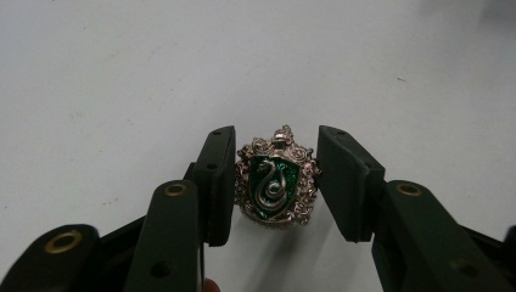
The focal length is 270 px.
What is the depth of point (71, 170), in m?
0.14
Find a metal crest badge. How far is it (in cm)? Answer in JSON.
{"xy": [278, 172], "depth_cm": 9.0}
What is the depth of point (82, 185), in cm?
13.4
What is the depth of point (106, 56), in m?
0.18
